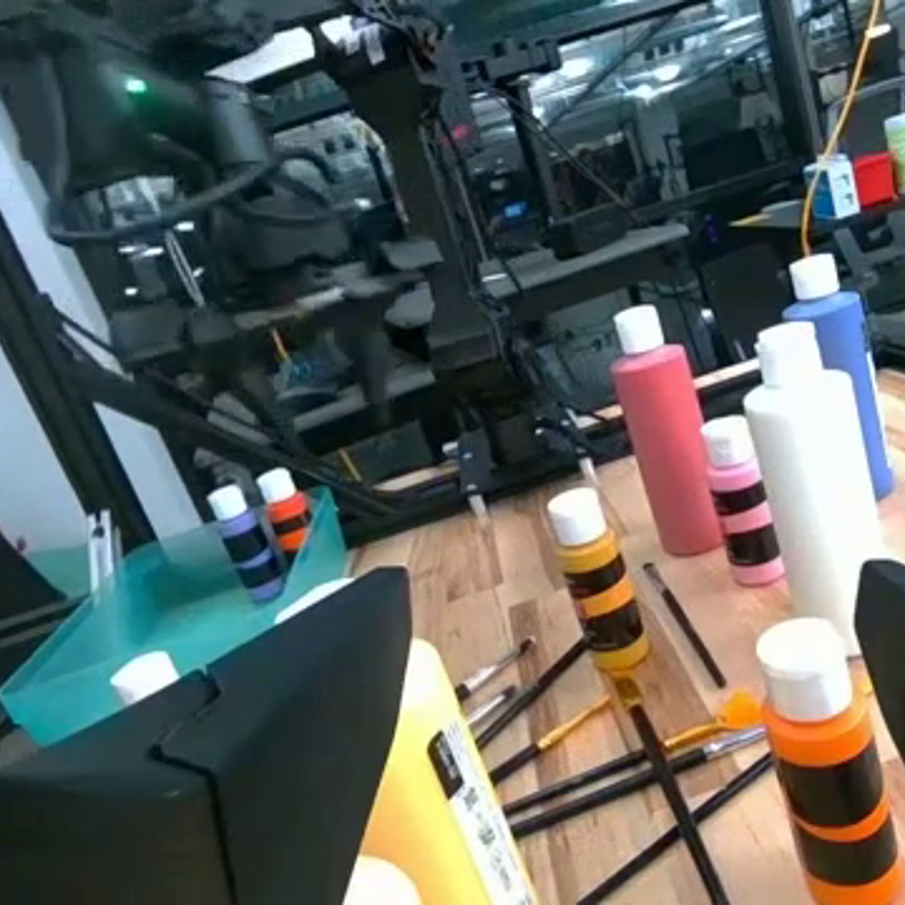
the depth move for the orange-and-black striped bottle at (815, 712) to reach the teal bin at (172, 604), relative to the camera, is farther
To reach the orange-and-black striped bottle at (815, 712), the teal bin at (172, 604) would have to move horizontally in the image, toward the right.
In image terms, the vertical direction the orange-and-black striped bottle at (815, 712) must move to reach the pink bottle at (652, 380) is up.
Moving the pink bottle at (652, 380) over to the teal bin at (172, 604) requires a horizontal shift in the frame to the left.
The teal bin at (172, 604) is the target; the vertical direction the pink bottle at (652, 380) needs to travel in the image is down.
